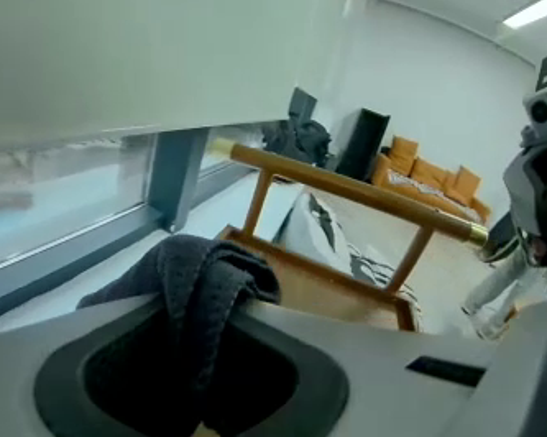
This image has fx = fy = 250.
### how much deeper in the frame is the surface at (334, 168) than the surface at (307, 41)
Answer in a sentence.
Subtracting the depth of the surface at (307, 41) from that of the surface at (334, 168) gives 250.1 centimeters.

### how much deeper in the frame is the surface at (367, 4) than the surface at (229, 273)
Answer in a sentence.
Subtracting the depth of the surface at (229, 273) from that of the surface at (367, 4) gives 292.5 centimeters.

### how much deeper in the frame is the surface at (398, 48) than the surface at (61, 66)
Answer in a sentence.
Subtracting the depth of the surface at (61, 66) from that of the surface at (398, 48) gives 298.4 centimeters.

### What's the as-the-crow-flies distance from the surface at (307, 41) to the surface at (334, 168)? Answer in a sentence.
The Euclidean distance from the surface at (307, 41) to the surface at (334, 168) measures 259.2 centimeters.

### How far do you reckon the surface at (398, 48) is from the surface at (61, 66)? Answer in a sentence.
The distance of the surface at (398, 48) from the surface at (61, 66) is about 425.3 centimeters.

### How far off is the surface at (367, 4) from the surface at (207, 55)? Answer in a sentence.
In the real scene, the surface at (207, 55) and the surface at (367, 4) are separated by 413.7 centimeters, point to point.

